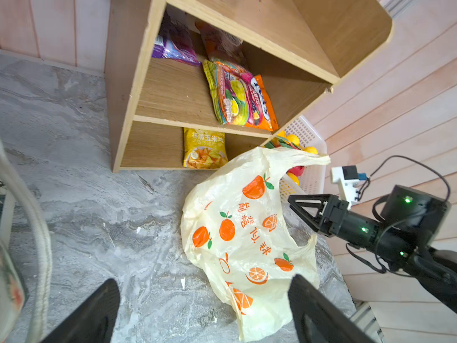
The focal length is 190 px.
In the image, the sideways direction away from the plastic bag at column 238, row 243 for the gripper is left.
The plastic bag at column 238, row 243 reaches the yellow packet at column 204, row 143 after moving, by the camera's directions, 3 inches to the left, 9 inches up and 2 inches forward.
